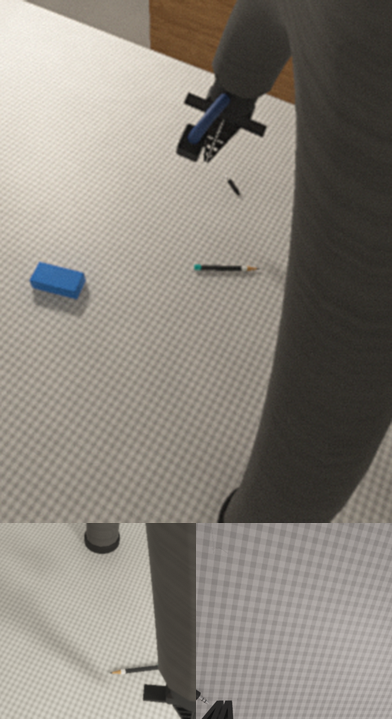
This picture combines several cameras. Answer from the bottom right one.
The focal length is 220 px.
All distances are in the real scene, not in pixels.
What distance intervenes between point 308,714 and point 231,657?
125 mm

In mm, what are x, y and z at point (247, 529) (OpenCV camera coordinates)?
(-38, -76, 182)

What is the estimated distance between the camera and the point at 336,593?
22.9cm

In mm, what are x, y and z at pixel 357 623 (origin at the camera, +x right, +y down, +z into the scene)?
(68, 3, 249)

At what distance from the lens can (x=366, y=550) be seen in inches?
8.75

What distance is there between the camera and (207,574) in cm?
18.4

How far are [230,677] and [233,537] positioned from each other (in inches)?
5.37

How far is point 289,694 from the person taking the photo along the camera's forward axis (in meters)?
0.256

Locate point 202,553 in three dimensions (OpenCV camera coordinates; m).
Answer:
(-0.075, -0.056, 0.177)

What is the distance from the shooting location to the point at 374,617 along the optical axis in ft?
0.831

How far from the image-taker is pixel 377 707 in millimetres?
307

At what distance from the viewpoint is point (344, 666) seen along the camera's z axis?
26.5cm

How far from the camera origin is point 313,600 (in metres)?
0.223

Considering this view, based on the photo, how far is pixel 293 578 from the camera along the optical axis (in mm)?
209
